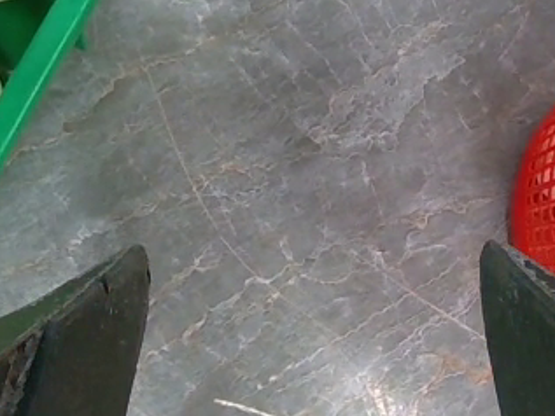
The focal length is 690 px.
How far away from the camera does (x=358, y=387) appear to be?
1.078ft

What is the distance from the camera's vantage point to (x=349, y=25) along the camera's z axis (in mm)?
348

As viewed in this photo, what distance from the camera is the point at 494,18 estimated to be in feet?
1.200

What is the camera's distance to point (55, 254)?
0.309m

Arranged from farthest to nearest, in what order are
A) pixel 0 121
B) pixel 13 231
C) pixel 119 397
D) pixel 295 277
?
pixel 295 277, pixel 13 231, pixel 0 121, pixel 119 397

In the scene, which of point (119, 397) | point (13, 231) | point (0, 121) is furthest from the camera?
point (13, 231)

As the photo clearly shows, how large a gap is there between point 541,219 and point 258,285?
0.136m

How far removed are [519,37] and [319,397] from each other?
22.0 centimetres

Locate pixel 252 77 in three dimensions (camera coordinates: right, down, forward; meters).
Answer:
(-0.012, -0.064, 0.335)

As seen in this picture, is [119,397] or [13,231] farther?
[13,231]

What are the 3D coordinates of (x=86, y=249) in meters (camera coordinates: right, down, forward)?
(-0.084, 0.018, 0.312)

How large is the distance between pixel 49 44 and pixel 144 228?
95 mm

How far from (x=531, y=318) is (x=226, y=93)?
24.1 centimetres

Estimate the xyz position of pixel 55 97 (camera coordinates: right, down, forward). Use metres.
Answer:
(-0.101, -0.051, 0.316)

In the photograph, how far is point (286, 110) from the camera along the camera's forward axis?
337 millimetres

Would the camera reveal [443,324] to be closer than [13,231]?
No

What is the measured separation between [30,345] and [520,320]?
79 mm

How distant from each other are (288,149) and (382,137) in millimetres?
50

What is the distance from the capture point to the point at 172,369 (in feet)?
1.027

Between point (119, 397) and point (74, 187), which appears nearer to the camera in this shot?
point (119, 397)

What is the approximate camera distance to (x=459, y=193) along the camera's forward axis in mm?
350

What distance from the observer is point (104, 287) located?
0.399 feet

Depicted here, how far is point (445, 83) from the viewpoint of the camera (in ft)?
1.166
